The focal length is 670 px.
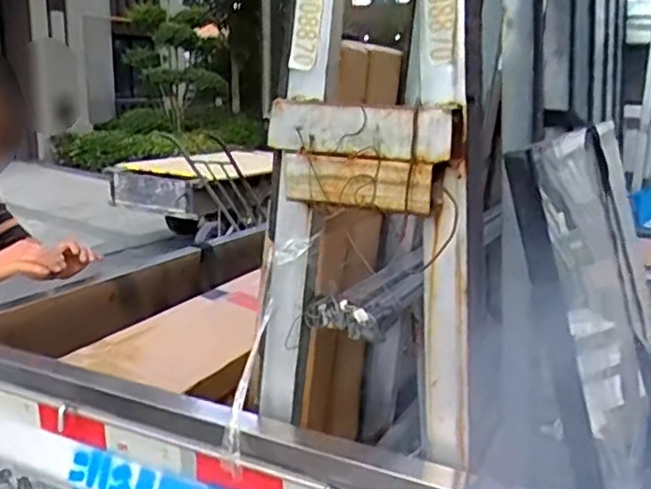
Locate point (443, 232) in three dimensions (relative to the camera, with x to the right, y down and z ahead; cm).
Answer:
(13.9, -1.4, 78.3)

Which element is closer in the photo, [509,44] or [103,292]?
[509,44]

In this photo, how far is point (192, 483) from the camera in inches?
38.85

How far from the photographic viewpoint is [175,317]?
4.873ft

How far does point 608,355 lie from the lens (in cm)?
184.2

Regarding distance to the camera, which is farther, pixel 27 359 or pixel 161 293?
pixel 161 293

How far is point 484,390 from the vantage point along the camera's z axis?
1.367 metres

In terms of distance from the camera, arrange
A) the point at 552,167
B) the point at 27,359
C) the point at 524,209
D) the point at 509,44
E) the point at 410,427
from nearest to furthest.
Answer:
the point at 524,209
the point at 27,359
the point at 509,44
the point at 410,427
the point at 552,167

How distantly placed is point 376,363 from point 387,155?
66.0 centimetres

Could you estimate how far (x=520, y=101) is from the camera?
3.702ft

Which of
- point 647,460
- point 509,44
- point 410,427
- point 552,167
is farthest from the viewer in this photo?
point 552,167

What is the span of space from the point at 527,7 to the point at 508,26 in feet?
0.203

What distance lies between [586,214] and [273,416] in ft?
3.335

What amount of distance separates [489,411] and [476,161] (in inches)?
25.09

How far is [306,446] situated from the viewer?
2.782 feet

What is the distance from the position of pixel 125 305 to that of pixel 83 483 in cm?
70.0

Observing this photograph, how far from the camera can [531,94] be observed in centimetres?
111.4

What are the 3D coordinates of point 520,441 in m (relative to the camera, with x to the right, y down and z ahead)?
(0.396, 0.399, 1.353)

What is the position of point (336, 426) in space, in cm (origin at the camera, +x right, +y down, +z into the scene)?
(2.2, 38.0, 139.2)

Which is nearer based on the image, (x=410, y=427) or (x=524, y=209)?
(x=524, y=209)

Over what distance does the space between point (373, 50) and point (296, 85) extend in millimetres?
303

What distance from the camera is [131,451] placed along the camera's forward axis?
1042 mm

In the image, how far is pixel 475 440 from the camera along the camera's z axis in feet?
4.599
